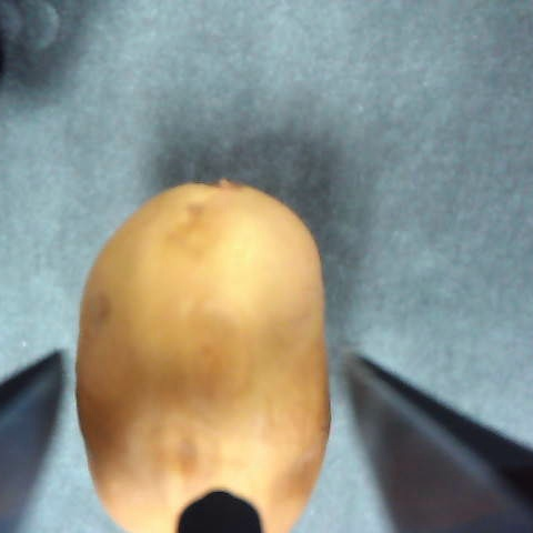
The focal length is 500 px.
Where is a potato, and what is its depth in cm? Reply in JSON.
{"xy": [204, 354], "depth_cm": 9.3}
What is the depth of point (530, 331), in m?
0.145
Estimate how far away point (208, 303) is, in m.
0.096
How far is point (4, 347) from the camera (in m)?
0.170
